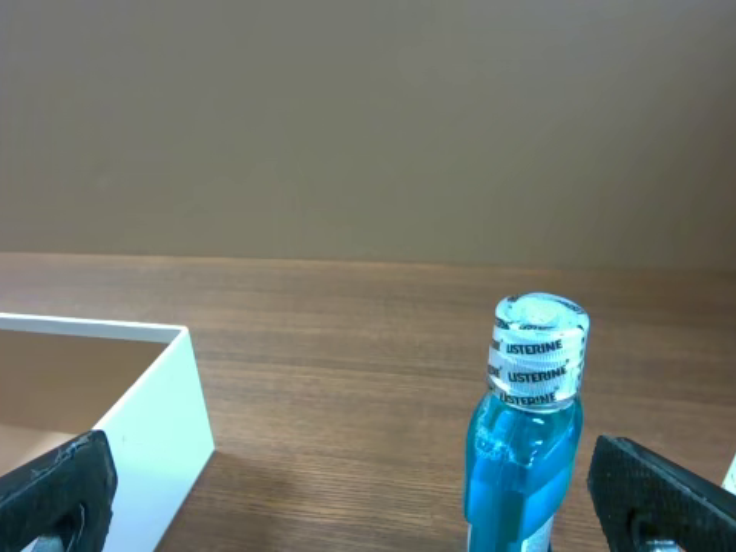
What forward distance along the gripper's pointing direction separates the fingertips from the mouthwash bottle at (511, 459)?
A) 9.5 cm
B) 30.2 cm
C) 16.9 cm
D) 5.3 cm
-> D
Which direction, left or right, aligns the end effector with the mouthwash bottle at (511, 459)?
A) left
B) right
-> B
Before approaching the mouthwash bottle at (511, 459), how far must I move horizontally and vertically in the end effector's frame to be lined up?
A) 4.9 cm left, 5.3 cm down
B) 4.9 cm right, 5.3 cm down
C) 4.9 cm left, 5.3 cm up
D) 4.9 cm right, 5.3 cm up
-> B
